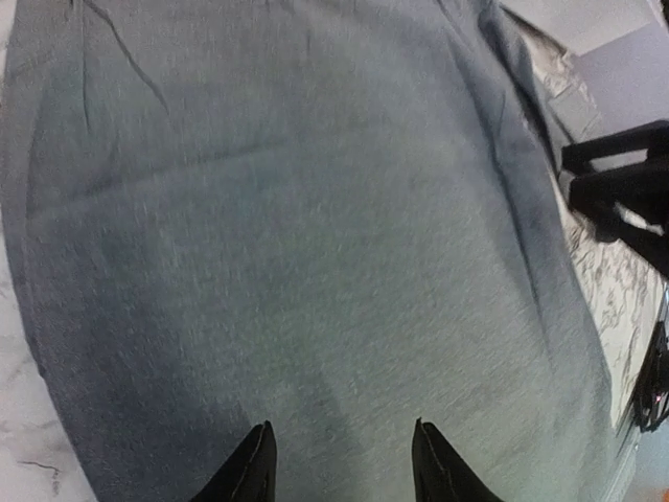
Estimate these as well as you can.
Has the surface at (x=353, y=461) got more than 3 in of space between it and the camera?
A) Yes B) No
A)
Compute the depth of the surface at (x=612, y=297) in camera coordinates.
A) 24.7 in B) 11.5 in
B)
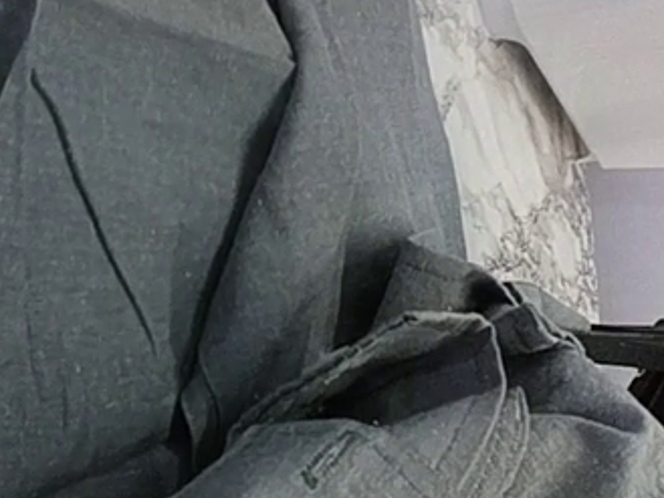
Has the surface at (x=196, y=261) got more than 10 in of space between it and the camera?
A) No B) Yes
A)
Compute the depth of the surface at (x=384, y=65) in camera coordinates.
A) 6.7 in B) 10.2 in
B)
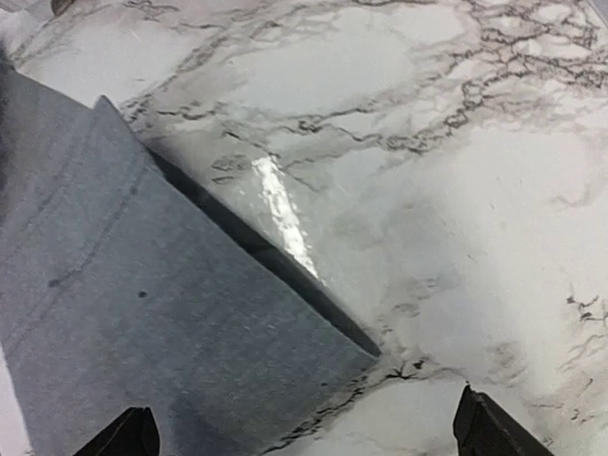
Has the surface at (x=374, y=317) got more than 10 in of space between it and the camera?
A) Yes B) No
B)
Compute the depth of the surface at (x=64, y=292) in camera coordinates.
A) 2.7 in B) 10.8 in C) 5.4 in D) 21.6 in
C)
